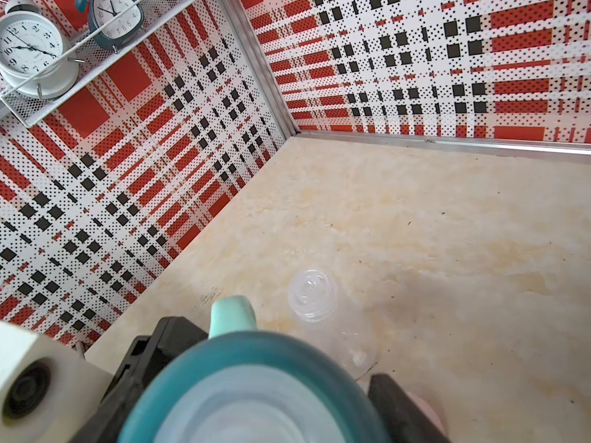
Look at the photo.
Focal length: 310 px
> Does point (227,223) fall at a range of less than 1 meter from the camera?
yes
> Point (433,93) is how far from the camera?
about 0.620 meters
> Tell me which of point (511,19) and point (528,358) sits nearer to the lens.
point (528,358)
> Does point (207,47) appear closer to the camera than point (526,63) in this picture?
no
